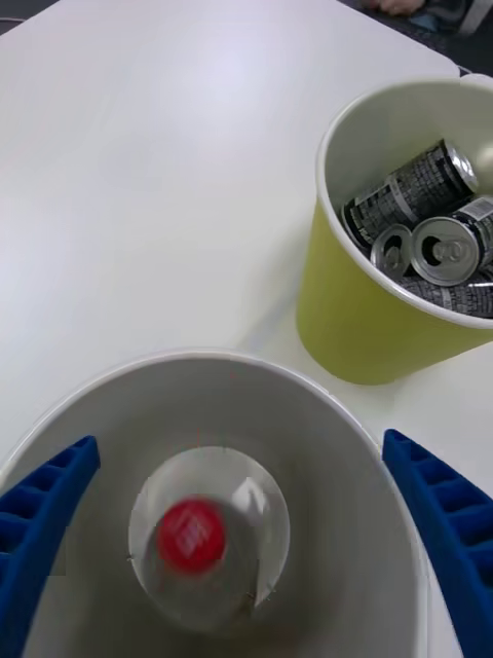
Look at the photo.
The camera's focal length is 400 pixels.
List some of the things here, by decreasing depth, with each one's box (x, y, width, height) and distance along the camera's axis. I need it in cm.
- clear plastic bottle: [129, 446, 161, 187]; 37.1 cm
- black aluminum can: [340, 140, 138, 112]; 32.7 cm
- yellow green bucket: [297, 76, 196, 309]; 30.3 cm
- black aluminum can: [411, 195, 82, 91]; 29.4 cm
- black aluminum can: [399, 266, 94, 53]; 28.6 cm
- white bucket: [2, 352, 425, 306]; 23.7 cm

